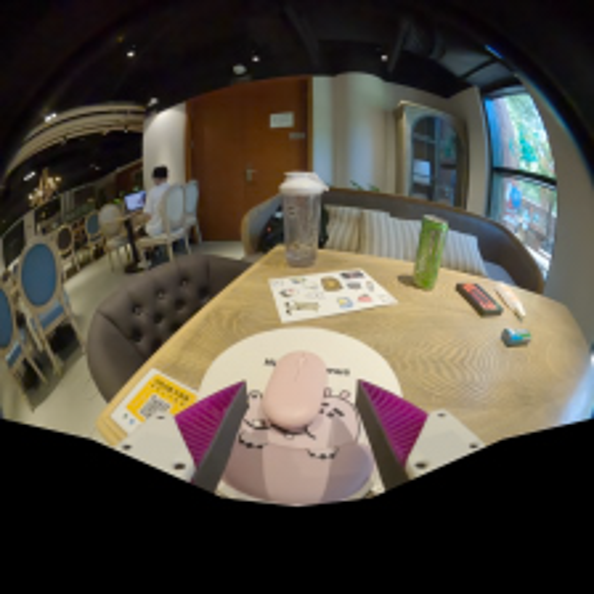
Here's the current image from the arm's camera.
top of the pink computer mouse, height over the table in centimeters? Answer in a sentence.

Its top is 2.6 cm up.

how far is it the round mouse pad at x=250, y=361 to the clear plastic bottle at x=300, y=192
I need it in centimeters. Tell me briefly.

Looks like 34.2 cm.

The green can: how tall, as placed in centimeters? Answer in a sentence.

I'd say 14.2 cm.

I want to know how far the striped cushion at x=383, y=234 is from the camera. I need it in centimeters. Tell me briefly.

Roughly 115.1 cm.

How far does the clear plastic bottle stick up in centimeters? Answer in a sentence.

It's 20.9 cm tall.

